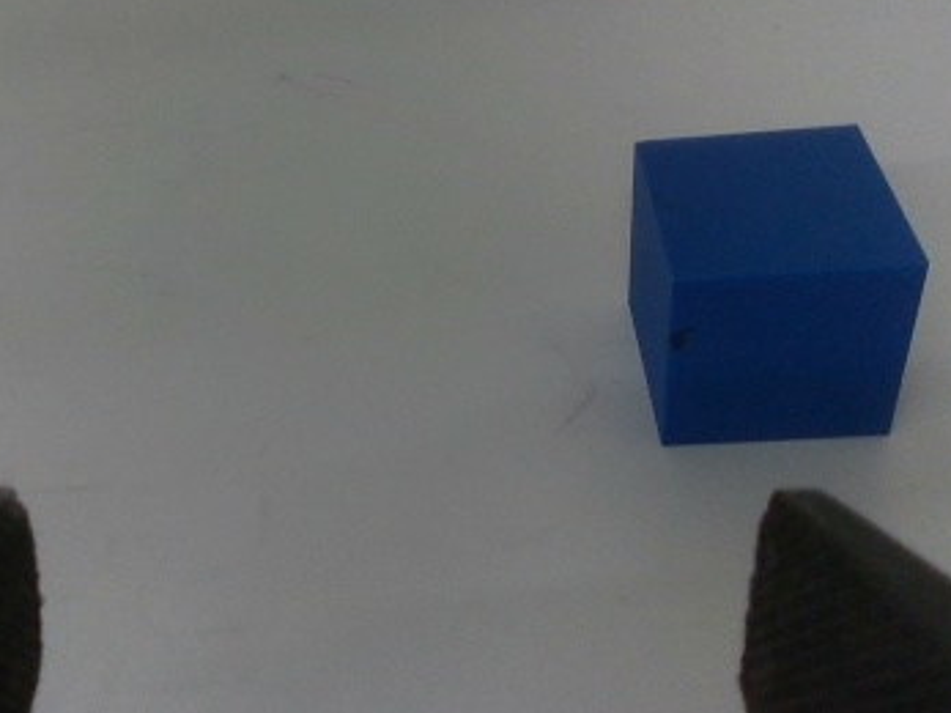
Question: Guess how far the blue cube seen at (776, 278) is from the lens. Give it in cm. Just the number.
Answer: 25.4

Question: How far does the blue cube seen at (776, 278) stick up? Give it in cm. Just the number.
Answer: 5.2

